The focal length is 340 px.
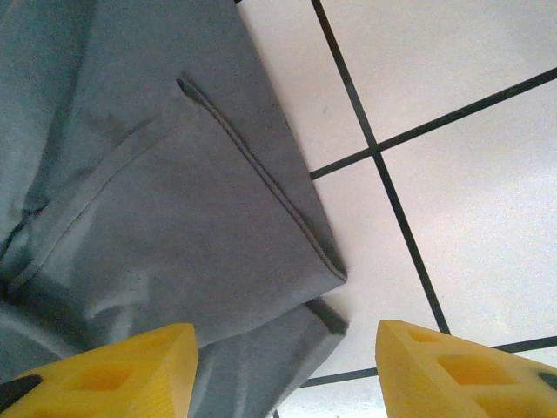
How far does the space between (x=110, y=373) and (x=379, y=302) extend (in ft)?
0.407

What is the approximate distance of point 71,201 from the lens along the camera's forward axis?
218mm

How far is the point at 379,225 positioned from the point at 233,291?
87 mm

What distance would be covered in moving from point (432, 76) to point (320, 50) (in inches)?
2.05

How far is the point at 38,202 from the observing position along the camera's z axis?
0.235 metres

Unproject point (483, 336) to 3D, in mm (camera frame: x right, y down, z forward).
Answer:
(88, 53, 147)

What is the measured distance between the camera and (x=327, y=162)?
166 millimetres

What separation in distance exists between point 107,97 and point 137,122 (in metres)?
0.028

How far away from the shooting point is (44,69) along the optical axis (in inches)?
8.03

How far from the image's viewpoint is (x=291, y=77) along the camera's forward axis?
169 millimetres

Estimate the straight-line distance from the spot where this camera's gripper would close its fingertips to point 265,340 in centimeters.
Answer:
10.0

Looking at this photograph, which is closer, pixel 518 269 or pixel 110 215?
pixel 518 269

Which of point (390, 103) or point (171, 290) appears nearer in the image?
point (390, 103)

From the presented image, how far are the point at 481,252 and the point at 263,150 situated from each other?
0.111m

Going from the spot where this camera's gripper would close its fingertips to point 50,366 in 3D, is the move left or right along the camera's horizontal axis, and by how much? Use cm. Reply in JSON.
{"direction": "left", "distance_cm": 4.8}

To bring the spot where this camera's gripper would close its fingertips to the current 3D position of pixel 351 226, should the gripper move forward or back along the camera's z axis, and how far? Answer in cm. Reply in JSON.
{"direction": "forward", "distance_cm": 7.1}

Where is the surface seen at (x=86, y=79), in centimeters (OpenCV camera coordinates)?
(-12.1, -8.4, 21.5)

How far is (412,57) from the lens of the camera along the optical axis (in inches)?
5.83

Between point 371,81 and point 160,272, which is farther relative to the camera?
point 160,272

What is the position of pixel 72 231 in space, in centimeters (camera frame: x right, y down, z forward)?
(-13.4, 1.2, 22.3)

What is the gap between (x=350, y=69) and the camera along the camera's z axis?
158 millimetres

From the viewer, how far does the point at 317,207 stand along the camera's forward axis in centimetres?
16.9

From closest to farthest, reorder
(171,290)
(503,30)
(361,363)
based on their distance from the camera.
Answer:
1. (503,30)
2. (361,363)
3. (171,290)

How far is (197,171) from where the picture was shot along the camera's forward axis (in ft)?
0.634

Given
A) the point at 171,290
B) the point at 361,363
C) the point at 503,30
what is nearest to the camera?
the point at 503,30

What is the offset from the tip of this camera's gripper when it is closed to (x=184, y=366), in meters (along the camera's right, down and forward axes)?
(-0.025, 0.003, -0.009)

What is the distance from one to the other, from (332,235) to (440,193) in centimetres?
5.2
